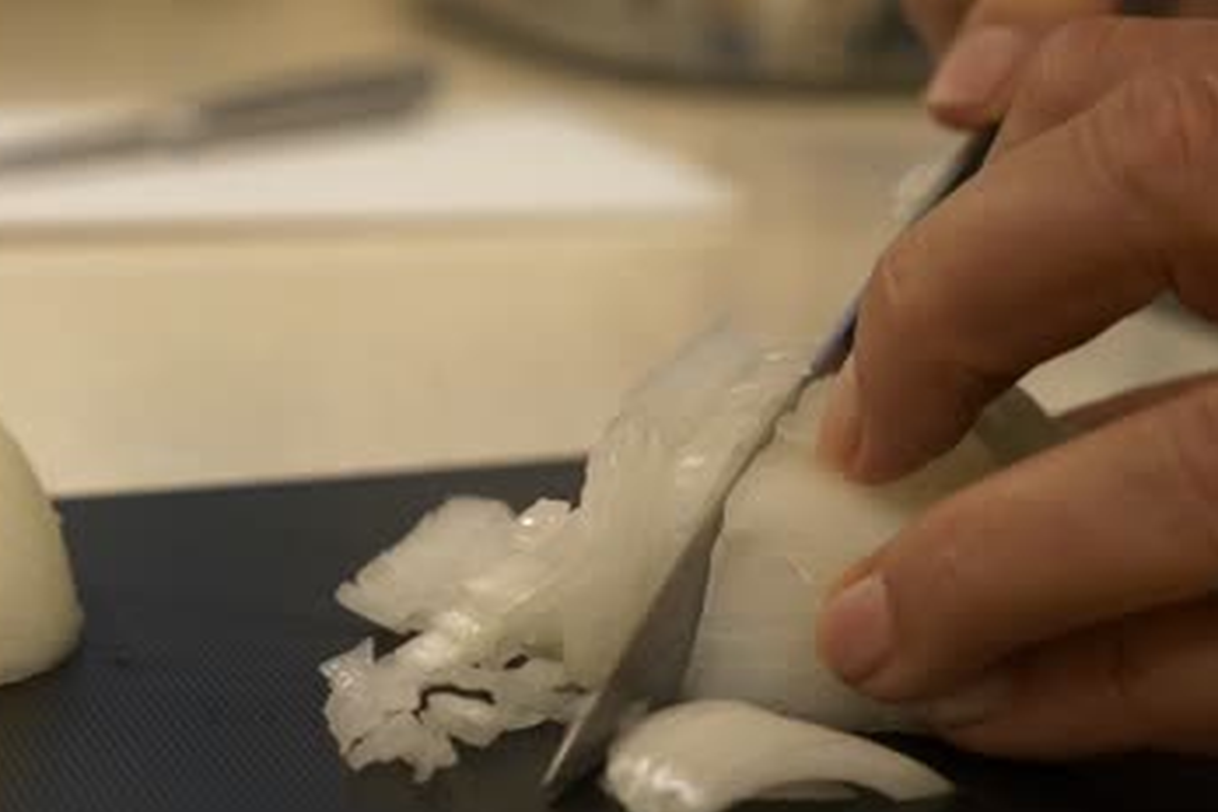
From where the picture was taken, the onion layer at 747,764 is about 48.4 cm away.
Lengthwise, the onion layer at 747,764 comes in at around 4.8 cm.
